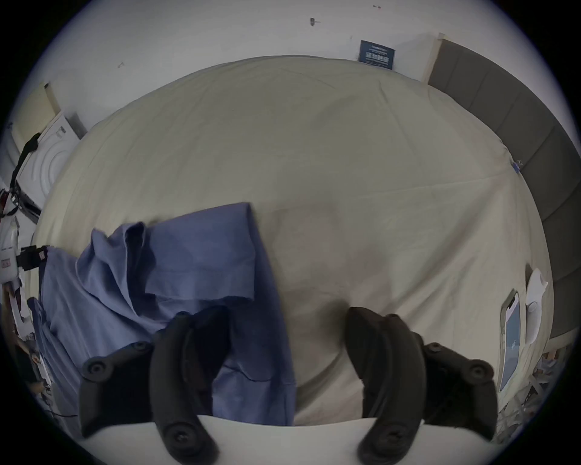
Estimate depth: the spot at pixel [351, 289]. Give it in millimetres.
Somewhere near 95 mm.
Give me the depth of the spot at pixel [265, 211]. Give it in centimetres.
I'd say 11.7 cm.
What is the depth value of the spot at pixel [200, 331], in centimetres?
It's roughly 6.8 cm from the lens.
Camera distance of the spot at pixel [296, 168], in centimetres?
Roughly 13.3 cm.
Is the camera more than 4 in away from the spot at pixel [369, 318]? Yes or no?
No.
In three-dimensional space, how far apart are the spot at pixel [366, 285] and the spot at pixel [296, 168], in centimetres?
It's about 10.1 cm.
